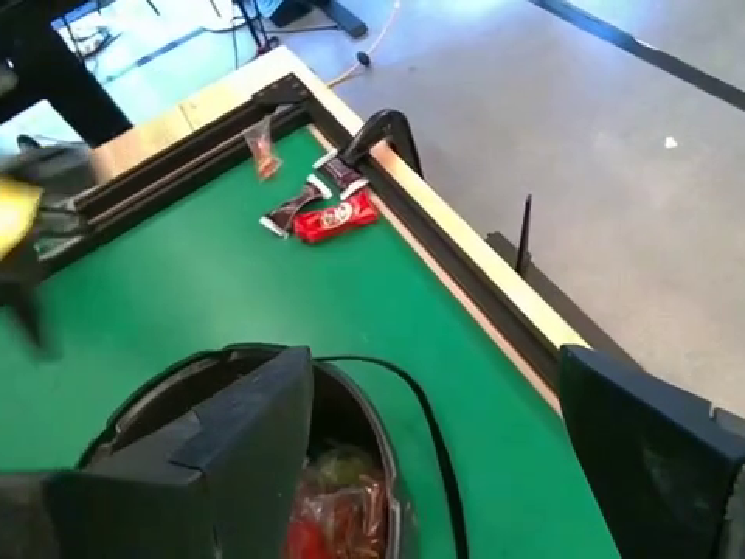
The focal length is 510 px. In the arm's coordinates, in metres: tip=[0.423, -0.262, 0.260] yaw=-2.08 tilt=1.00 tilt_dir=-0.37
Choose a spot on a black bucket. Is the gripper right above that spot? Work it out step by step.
Black bucket: at (450, 451)
Where the gripper would land: (500, 550)
Offset right in the image ≈ -0.027 m
Offset up in the image ≈ 0.063 m
Image right, in the arm's axes = (cos(yaw), sin(yaw)) = (cos(-2.08), sin(-2.08)) = (-0.487, -0.873)
Image up, in the arm's axes = (-sin(yaw), cos(yaw)) = (0.873, -0.487)
Move = offset right · image right + offset up · image up = -0.027 · (-0.487, -0.873) + 0.063 · (0.873, -0.487) = (0.068, -0.007) m
Target = tip + move = (0.423, -0.262) + (0.068, -0.007) = (0.491, -0.269) m
Length of the move = √(0.068² + (-0.007)²) = 0.068 m
Lined up (within 0.02 m)? 0.068 ≥ 0.02, so no
